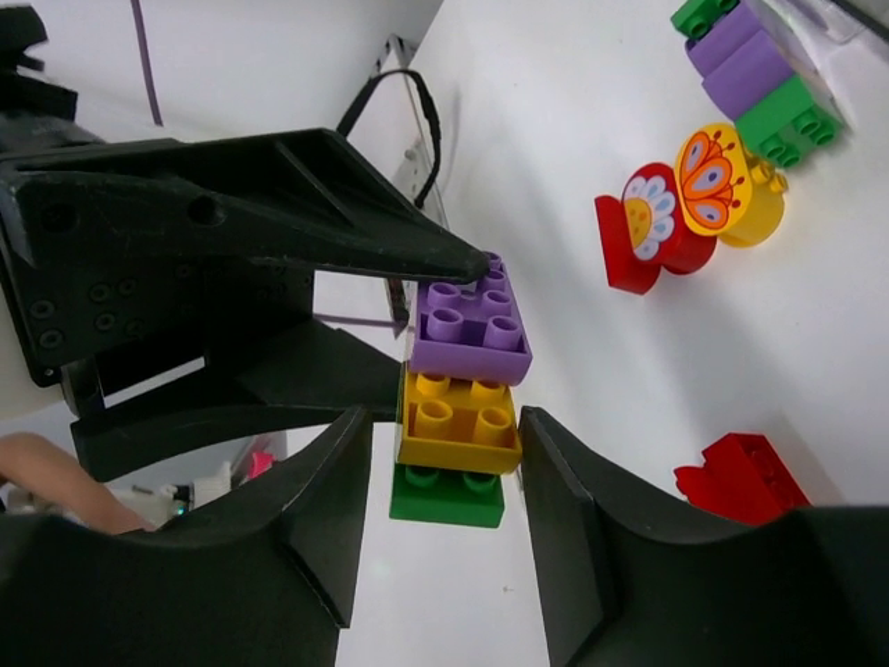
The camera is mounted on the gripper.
- Advance the TCP 30 millimeters along its approach direction: would it remain short of the purple brick near 470,332? Return a boolean.
- False
- Along the gripper's forward direction, how far do the fingertips have left to the red lego near 745,485? A rough figure will do.
- The red lego near 745,485 is 31 millimeters ahead.
- Align with the red lego near 745,485: left or right?
- Should be right.
- What is the distance that the fingertips are from the green brick near 427,493? A rough figure will do.
- The green brick near 427,493 is 21 millimeters away.
- how far sideways is the purple brick near 470,332 from the tool tip
A rough figure will do.
- Approximately 7 millimeters right.
